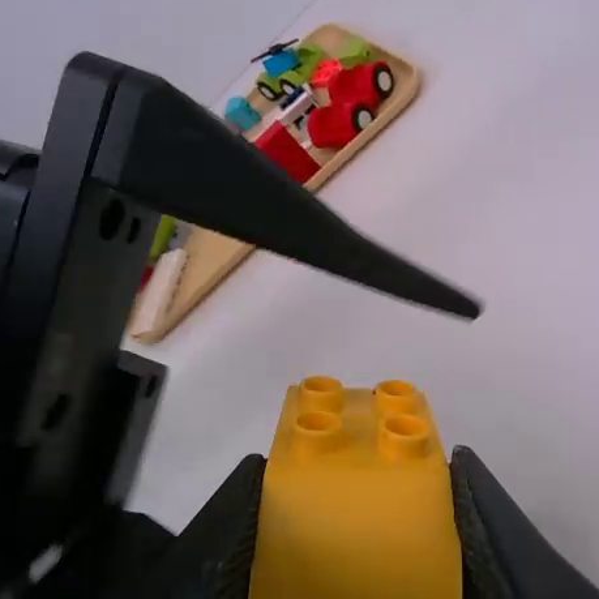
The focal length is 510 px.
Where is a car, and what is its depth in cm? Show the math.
Pixel: (359, 89)
Edge pixels: (318, 146), (379, 61)
Apparent size = √((379 - 318)² + (146 - 61)²) = 105 px
Actual size ≈ 9.3 cm
Distance from the camera = focal length × actual size / apparent size = 510 × 9.3 / 105 = 45.2 cm
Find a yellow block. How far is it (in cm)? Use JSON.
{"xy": [356, 506], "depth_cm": 7.9}
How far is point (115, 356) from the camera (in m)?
0.122
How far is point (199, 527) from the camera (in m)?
0.066
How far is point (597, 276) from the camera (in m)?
0.269
